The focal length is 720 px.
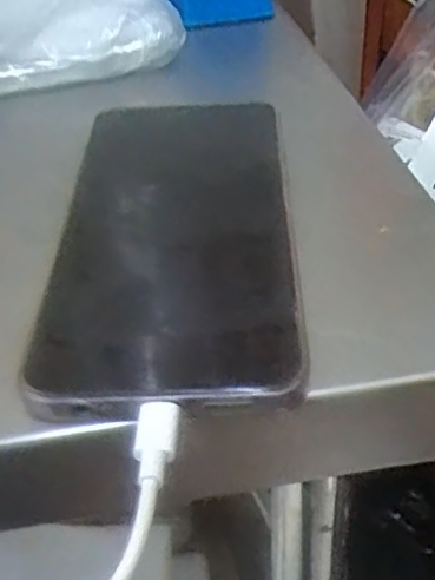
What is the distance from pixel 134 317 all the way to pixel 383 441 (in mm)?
99

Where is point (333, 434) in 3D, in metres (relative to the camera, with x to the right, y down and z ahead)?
(0.034, 0.043, 0.212)

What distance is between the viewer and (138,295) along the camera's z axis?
260 millimetres

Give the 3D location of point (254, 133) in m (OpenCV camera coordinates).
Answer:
(0.015, -0.064, 0.302)

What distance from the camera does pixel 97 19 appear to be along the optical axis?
1.267ft

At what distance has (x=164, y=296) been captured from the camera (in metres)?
0.268

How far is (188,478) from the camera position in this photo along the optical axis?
0.654 feet

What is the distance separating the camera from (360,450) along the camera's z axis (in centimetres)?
21.8

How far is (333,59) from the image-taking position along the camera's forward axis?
979mm

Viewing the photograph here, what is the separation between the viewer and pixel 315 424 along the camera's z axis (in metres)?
0.208

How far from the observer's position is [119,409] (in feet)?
0.644

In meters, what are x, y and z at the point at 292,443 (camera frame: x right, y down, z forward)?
(0.022, 0.046, 0.209)

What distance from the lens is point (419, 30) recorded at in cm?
50.1
